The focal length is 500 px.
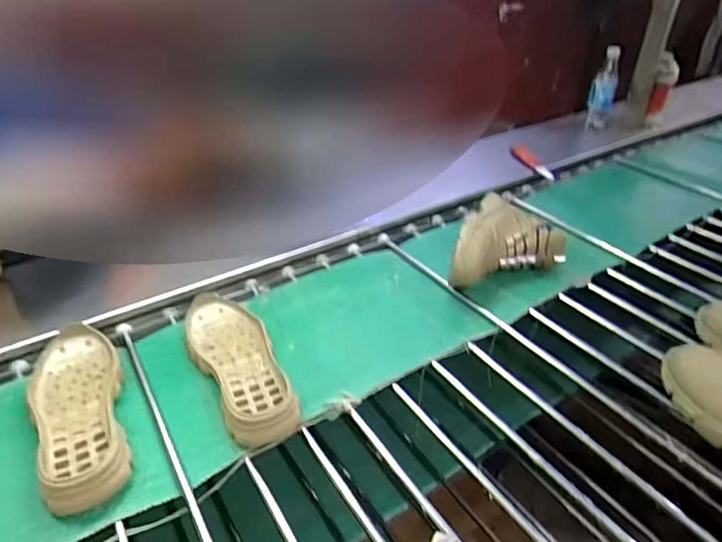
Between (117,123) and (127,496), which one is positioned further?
(117,123)

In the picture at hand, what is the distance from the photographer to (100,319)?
0.751 meters

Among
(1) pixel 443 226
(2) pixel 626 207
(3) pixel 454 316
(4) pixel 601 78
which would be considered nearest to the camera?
(3) pixel 454 316

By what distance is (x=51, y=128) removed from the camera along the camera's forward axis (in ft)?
2.883

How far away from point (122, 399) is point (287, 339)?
0.747 ft

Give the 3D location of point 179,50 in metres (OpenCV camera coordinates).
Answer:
(-0.337, -0.407, 0.921)

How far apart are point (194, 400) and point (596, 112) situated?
1.294 meters

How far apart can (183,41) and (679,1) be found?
3.646 feet

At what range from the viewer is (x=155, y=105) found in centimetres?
94.0

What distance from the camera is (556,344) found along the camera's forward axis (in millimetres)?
829

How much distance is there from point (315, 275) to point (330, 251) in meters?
0.078

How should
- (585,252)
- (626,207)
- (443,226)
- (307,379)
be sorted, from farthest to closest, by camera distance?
(626,207) > (443,226) > (585,252) > (307,379)

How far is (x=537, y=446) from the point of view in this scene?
96.1 centimetres

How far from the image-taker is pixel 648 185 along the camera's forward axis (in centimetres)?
113.5

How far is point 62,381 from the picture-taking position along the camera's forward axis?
2.123 ft

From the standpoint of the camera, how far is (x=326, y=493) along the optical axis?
859 millimetres

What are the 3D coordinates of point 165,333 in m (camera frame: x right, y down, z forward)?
(-0.296, 0.095, 0.754)

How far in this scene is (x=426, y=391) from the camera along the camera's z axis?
1014 millimetres

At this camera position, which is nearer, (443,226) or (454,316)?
(454,316)

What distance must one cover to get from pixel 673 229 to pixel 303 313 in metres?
0.737

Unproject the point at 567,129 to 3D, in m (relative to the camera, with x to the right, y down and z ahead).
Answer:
(0.632, -0.433, 1.520)

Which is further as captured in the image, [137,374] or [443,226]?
[443,226]

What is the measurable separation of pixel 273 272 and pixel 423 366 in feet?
1.104
